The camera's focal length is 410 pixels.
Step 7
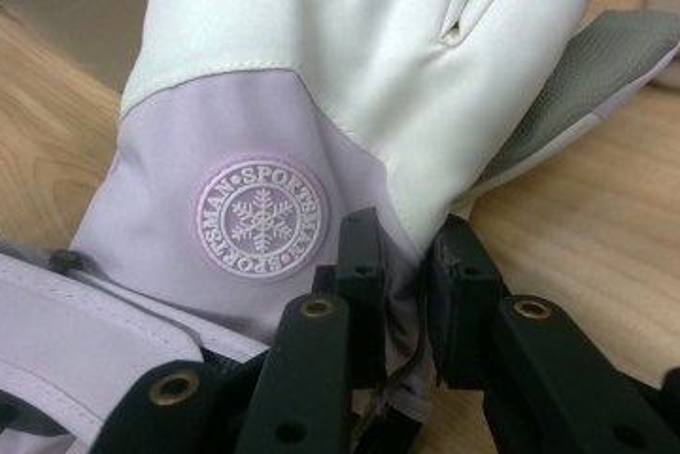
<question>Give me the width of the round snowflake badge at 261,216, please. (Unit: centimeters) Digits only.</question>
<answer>2.8</answer>
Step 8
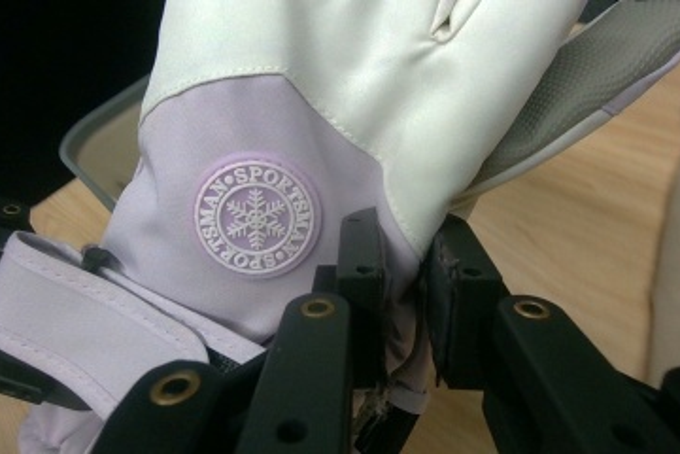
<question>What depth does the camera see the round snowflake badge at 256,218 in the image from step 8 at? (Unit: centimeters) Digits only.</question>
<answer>8.9</answer>
